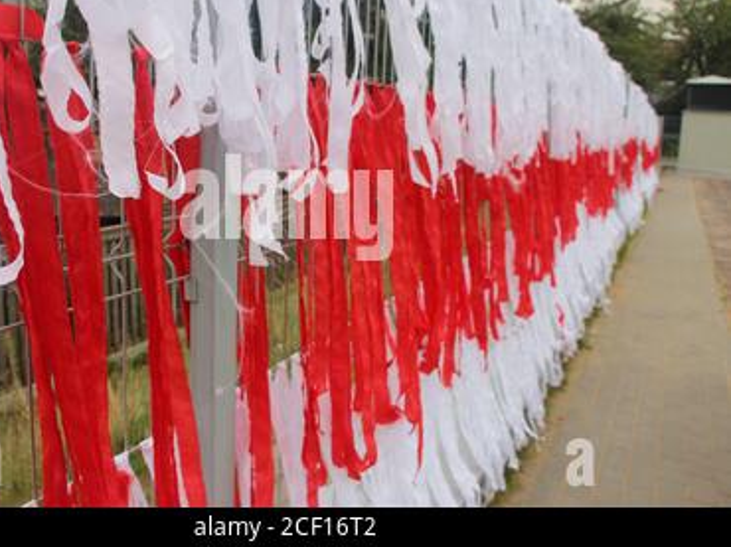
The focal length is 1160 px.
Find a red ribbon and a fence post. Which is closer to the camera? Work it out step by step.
Red ribbon: pixel (48, 287), depth ≈ 158.0 cm
Fence post: pixel (214, 332), depth ≈ 200.5 cm
Compare the depths: 158.0 < 200.5
Closer to the camera: red ribbon
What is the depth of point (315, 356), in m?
2.117
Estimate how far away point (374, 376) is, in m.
2.244
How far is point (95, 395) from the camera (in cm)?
162.0
